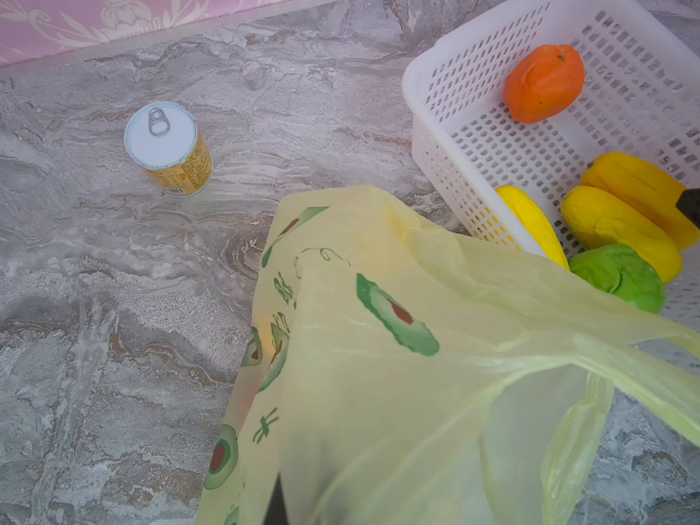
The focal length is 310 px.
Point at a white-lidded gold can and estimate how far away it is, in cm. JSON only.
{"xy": [165, 146], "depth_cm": 32.1}
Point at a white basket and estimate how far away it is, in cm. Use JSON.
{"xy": [655, 107], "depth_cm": 32.8}
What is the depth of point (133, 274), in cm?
35.0
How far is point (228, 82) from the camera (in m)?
0.41
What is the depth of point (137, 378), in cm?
32.4
